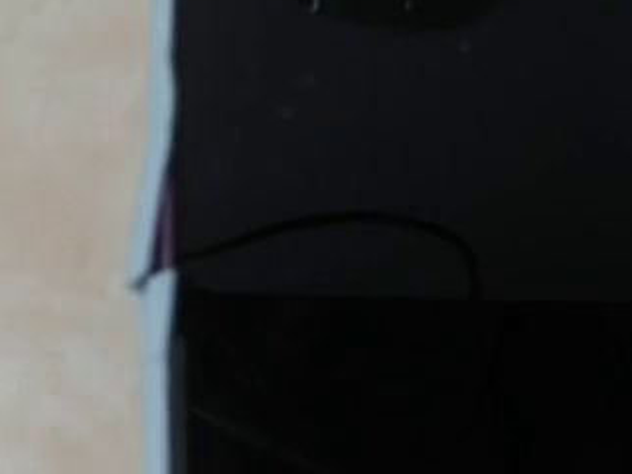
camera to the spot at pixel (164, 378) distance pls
11.8 centimeters
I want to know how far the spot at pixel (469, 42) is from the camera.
13.5 centimeters
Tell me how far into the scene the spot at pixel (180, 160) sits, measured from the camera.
12.5 centimeters
